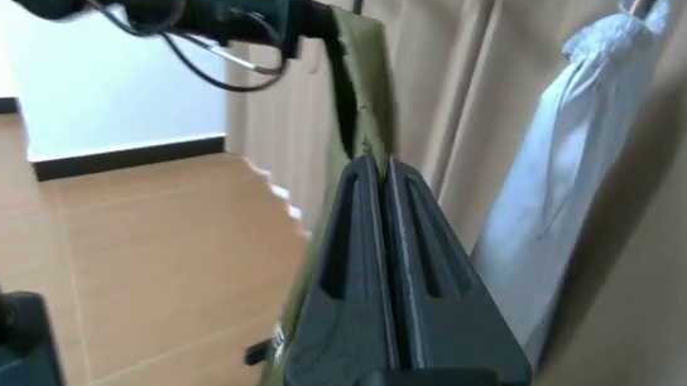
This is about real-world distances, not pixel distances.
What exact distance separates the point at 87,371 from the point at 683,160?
1348mm

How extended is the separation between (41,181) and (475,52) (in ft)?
5.983

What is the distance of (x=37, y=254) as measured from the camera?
1392 mm

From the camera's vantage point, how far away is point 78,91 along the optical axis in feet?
5.557

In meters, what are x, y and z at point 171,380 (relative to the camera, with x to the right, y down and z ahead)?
(-0.444, 0.483, 1.059)

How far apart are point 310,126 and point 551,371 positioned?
896mm

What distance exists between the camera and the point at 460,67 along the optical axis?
81.4cm

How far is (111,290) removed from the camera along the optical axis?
4.203 ft

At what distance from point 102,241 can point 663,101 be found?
63.31 inches

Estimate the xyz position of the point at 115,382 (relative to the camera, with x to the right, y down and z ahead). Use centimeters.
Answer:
(-58.0, 48.4, 104.5)

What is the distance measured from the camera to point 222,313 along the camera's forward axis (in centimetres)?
122.7

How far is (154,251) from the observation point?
1.424 metres

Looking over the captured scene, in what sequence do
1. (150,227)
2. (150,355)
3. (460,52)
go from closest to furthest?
(460,52) < (150,355) < (150,227)

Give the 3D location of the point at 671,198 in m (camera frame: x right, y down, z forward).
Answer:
(0.484, 0.008, 0.590)

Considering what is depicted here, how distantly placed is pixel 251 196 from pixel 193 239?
1.023 ft

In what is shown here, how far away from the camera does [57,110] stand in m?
1.689

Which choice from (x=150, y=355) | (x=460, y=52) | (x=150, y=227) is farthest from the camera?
(x=150, y=227)

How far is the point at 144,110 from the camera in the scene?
1867 millimetres

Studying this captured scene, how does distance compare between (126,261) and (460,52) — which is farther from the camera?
(126,261)

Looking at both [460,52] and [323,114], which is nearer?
[460,52]

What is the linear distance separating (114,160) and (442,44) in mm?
1647

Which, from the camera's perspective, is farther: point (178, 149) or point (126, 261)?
point (178, 149)

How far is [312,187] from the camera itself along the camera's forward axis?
4.532ft
